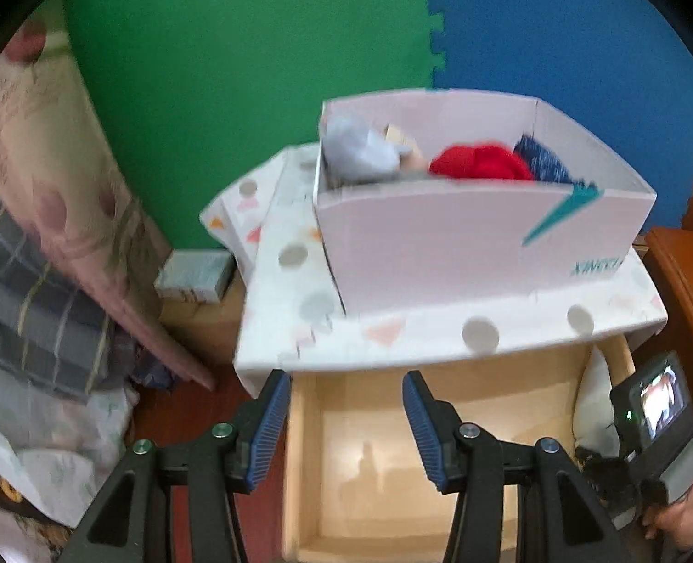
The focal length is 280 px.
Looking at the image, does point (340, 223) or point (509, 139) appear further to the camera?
point (509, 139)

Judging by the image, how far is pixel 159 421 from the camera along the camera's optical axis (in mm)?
653

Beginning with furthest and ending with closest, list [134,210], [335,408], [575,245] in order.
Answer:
1. [134,210]
2. [335,408]
3. [575,245]

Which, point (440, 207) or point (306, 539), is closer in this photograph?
point (440, 207)

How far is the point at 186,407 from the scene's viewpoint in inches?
26.60

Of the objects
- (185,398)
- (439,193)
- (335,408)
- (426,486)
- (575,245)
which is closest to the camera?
(439,193)

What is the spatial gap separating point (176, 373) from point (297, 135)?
67.5cm

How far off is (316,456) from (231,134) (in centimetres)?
54.4

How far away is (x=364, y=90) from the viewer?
0.41 m

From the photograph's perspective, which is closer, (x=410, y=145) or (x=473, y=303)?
(x=473, y=303)

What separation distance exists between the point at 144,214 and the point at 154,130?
0.20 m

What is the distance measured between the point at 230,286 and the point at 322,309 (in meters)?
0.45

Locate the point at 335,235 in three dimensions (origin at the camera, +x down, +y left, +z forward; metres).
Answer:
(-0.028, 0.006, 0.169)

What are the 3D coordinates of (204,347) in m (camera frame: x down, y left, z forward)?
(0.166, 0.367, 0.649)

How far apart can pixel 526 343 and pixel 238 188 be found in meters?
0.46

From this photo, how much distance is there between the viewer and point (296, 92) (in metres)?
0.41

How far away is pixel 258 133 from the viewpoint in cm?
46.2

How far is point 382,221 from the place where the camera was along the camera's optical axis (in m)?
0.16

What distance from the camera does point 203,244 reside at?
654 millimetres

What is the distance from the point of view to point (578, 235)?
0.17m

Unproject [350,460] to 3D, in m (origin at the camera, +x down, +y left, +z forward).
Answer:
(0.205, -0.004, 0.280)

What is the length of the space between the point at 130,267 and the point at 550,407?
0.74 metres

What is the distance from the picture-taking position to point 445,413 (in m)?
0.08
